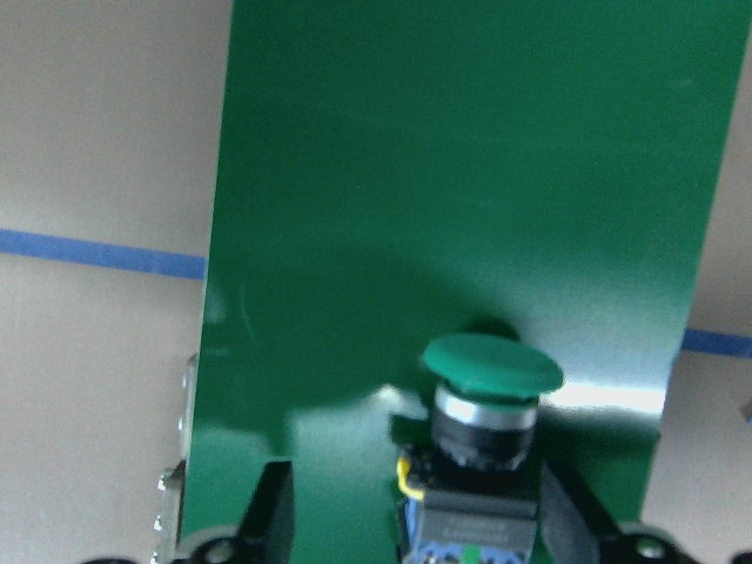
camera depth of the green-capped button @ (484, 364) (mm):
155
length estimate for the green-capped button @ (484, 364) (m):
0.040
